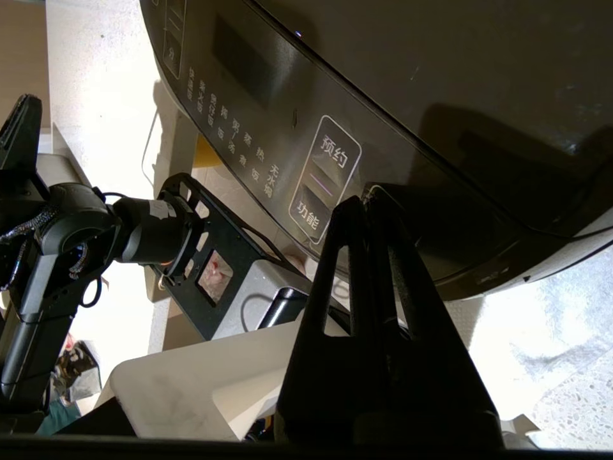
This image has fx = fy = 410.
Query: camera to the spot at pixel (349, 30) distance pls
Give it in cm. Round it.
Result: about 11 cm
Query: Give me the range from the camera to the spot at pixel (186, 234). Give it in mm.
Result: about 534 mm
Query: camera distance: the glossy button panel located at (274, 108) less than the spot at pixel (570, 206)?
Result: no
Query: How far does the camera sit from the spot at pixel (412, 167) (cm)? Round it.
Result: about 11 cm
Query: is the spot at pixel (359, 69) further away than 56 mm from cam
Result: yes
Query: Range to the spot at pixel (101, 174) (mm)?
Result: about 860 mm
